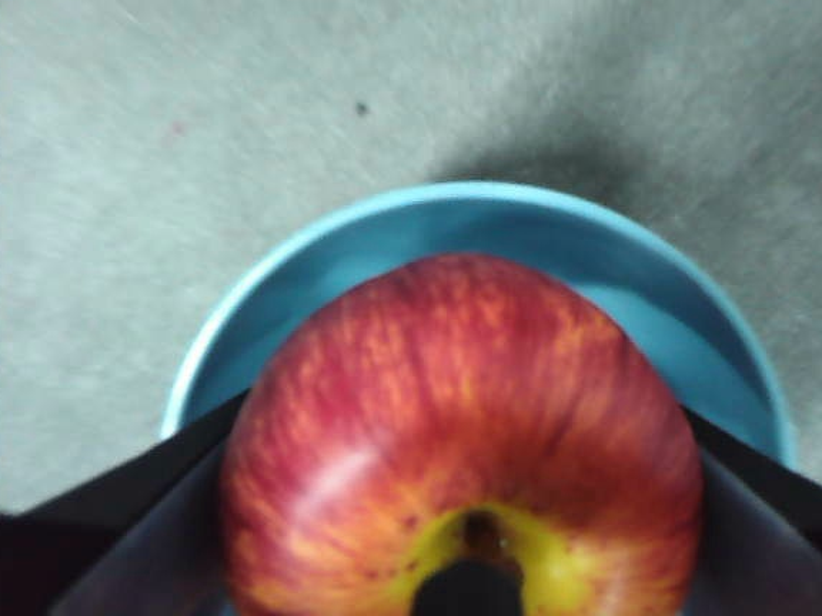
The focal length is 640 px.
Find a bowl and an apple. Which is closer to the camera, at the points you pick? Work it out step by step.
Bowl: at (685, 324), depth: about 12.7 cm
Apple: at (461, 412), depth: about 7.5 cm
Depths: 7.5 < 12.7
Closer: apple
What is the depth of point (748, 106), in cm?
16.6
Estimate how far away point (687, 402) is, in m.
0.140
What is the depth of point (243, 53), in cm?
16.9
